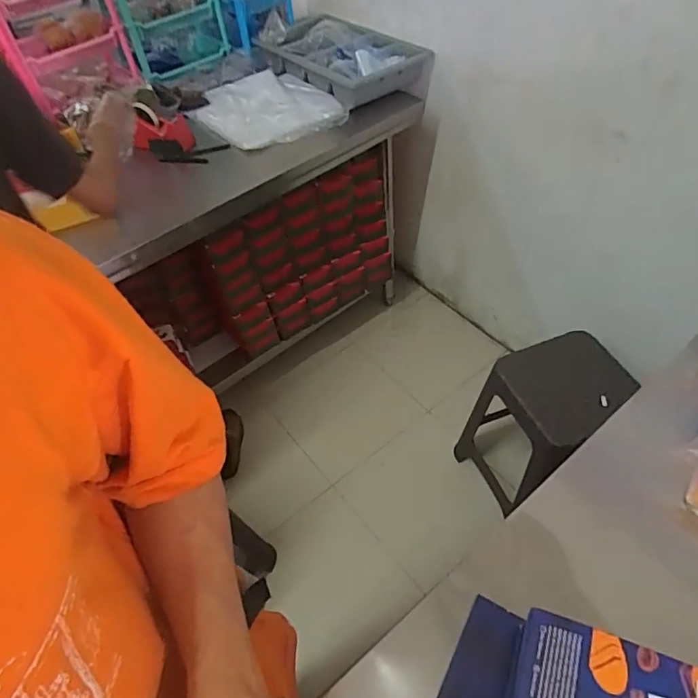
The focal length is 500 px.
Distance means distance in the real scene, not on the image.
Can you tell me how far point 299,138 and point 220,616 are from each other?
1190 mm

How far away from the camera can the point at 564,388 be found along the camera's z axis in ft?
3.895

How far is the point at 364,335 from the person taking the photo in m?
1.832

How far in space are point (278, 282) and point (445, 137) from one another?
64.3 centimetres

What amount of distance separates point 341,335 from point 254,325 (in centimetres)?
38.5

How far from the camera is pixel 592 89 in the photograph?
1.228m

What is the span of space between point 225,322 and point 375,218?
577mm

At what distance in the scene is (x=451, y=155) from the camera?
149.3 cm

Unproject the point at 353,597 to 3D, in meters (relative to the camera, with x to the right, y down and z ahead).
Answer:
(0.012, 0.675, 1.370)

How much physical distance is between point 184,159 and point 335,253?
0.527 m

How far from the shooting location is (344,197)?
1.514m

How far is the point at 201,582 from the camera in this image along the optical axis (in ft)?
1.131

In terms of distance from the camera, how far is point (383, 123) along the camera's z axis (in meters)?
1.332

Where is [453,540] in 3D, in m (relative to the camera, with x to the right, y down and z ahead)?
(0.291, 0.536, 1.406)

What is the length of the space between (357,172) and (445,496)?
987mm

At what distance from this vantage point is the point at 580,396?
1161 millimetres

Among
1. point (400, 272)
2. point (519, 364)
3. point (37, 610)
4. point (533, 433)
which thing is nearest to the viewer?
point (37, 610)

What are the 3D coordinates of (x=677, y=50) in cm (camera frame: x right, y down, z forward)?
(70.9, -64.3, 108.5)

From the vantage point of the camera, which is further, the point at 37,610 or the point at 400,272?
the point at 400,272

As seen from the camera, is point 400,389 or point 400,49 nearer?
point 400,49

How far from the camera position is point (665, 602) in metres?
1.183

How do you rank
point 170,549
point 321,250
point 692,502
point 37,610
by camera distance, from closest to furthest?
point 37,610 < point 170,549 < point 692,502 < point 321,250

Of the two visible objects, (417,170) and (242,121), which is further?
(417,170)
